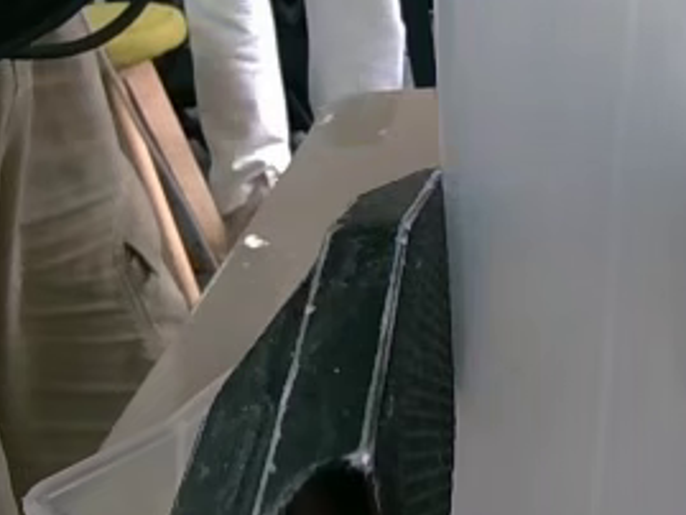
Prompt: Give me the range from the camera to the surface at (x=659, y=416).
Response: 3.5 in

Prompt: Does the gap between the lens and the surface at (x=164, y=381) exceed 20 in? Write 1 for yes and 0 for no.
Response: 0

Prompt: So how far away from us is the surface at (x=643, y=6) in this picture?
Response: 2.8 in

Prompt: What's the distance from my viewpoint to the surface at (x=608, y=449)?
Response: 3.6 in

Prompt: What's the distance to the surface at (x=200, y=470) from the camera position?
Response: 2.7 in

Prompt: What is the direct line distance between the surface at (x=608, y=449) and the surface at (x=531, y=36)?
Response: 1.5 in

Prompt: What is the depth value of the surface at (x=531, y=36)?
Response: 3.0 in

Prompt: Can you tell how far the surface at (x=368, y=314) is from the camera?
Response: 2.9 in

